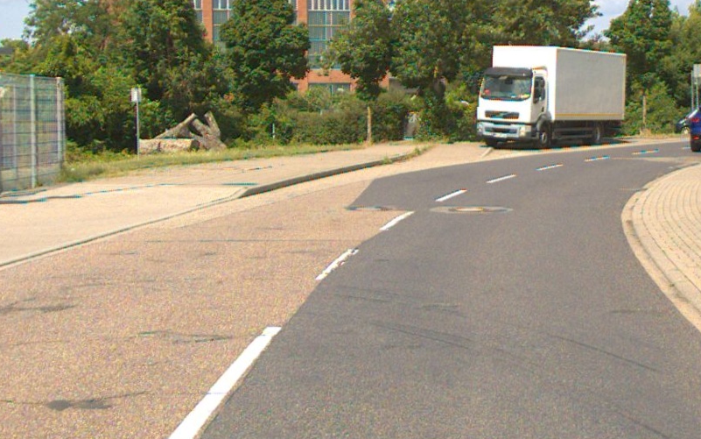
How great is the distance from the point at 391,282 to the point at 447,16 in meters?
40.3

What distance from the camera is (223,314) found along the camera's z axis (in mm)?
11222

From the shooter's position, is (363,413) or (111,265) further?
(111,265)

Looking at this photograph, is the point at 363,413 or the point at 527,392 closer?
the point at 363,413

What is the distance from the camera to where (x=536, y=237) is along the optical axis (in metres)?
18.1

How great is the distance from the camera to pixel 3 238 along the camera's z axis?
60.1 feet

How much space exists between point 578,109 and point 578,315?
42360mm

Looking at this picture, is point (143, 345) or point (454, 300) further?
point (454, 300)

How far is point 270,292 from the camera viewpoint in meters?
12.7

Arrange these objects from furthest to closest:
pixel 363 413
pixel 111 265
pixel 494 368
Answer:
pixel 111 265 → pixel 494 368 → pixel 363 413

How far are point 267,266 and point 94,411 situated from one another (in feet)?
22.6

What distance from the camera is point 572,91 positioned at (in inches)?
2048

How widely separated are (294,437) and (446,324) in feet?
12.4

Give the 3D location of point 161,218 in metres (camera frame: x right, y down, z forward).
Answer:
(-2.82, -0.02, 21.45)

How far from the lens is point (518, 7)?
5271cm

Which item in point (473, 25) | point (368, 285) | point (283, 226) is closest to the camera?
point (368, 285)

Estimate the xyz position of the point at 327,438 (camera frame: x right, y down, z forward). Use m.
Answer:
(-0.11, 1.01, 6.98)

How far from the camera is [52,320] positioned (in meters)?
11.2

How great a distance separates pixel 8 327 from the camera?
35.9ft

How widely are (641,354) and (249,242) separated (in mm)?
8660

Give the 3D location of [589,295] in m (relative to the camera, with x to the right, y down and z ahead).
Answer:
(2.11, 0.64, 12.44)

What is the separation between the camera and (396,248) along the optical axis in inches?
652

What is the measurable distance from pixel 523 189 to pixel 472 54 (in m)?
32.8
